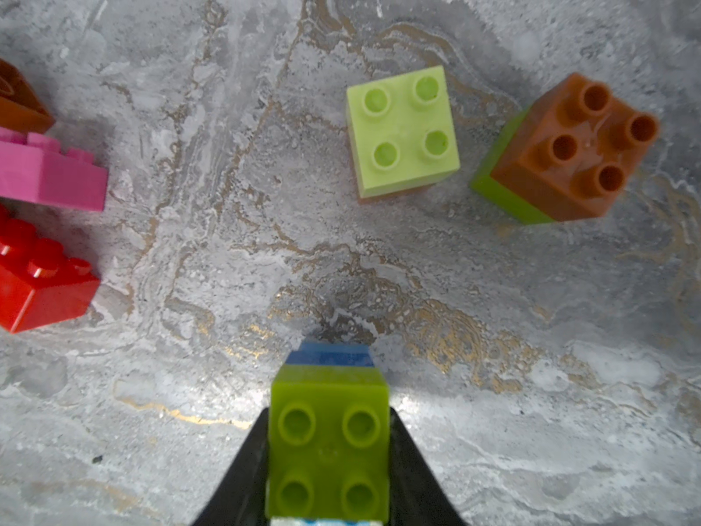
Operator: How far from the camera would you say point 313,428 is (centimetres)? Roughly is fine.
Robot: 8 centimetres or so.
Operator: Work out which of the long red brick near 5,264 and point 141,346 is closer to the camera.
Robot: Looks like the long red brick near 5,264.
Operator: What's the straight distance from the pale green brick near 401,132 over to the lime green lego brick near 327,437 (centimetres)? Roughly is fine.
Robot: Looks like 9 centimetres.
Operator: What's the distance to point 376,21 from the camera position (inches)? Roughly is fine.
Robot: Roughly 5 inches.
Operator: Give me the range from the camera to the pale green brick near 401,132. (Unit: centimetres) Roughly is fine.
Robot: Roughly 10 centimetres.
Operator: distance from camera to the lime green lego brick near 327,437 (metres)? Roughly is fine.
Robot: It's 0.08 metres away.
